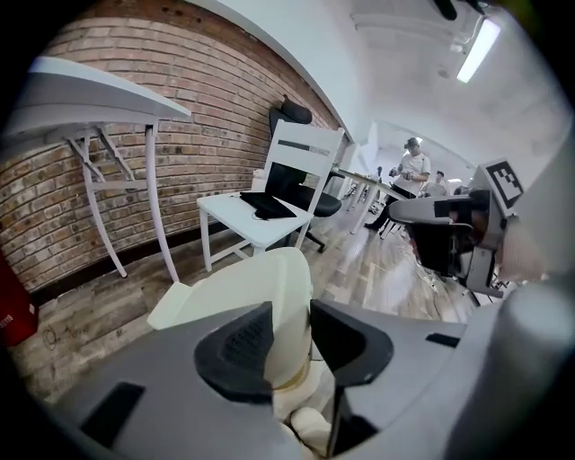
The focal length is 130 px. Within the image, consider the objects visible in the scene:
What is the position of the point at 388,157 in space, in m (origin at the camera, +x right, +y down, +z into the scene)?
(4.482, -3.319, 4.736)

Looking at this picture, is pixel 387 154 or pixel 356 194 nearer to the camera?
pixel 356 194

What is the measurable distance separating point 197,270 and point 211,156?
688 mm

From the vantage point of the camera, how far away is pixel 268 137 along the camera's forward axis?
957 mm

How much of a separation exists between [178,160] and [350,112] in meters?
2.249

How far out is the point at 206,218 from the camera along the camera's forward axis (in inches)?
20.95

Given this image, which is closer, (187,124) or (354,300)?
(187,124)

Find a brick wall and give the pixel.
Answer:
(179,100)

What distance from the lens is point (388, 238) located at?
2.007m

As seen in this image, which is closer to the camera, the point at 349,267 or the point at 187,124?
the point at 187,124

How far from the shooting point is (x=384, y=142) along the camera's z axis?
13.892 ft

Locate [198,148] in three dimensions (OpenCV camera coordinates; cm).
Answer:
(-50.8, -47.5, 61.2)

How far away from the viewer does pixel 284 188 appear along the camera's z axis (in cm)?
78.5

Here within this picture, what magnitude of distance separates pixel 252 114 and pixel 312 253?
1149 millimetres

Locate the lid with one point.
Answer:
(260, 287)

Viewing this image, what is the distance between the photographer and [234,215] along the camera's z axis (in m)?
0.446

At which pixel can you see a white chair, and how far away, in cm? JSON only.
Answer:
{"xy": [244, 224], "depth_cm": 41.7}

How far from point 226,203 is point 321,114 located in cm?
160.4

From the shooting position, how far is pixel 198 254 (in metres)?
0.769

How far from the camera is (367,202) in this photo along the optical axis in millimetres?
1501
